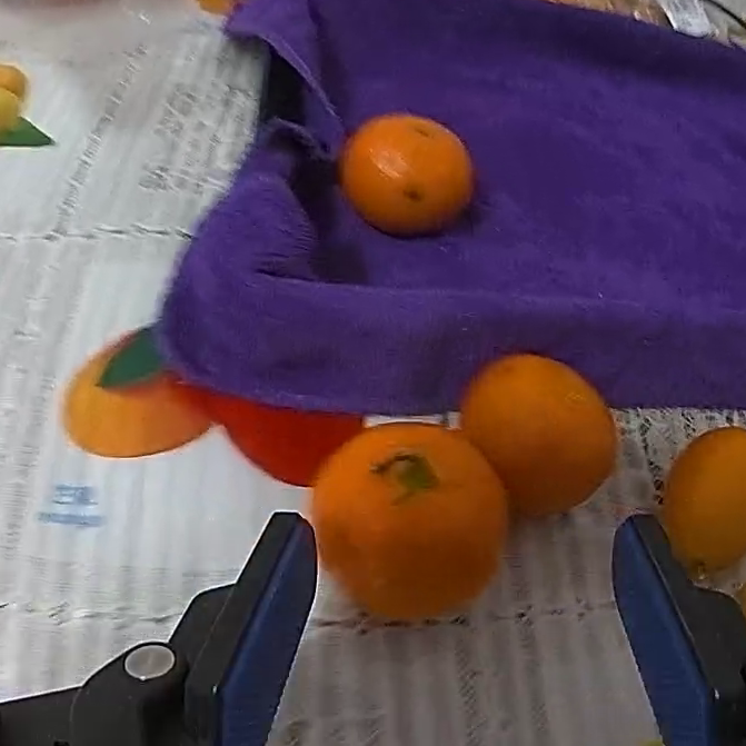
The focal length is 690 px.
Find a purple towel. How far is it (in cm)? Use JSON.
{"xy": [652, 167], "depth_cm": 28.5}
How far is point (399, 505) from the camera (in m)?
0.130
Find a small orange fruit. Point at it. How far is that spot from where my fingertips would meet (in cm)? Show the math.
Where the fingertips would meet: pixel (463, 533), depth: about 13.1 cm
Small orange fruit: pixel (546, 434), depth: about 15.5 cm
Ahead = object depth - fingertip depth = 15.5 - 13.1 = 2.4 cm
Right of the fingertips: about 1.9 cm
Down from the fingertips: about -1.7 cm
Distance = sqrt(ahead^2 + right^2 + down^2) = sqrt(2.4^2 + 1.9^2 + (-1.7)^2) = 3.5 cm
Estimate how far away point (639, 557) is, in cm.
10.1
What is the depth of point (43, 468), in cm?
14.6
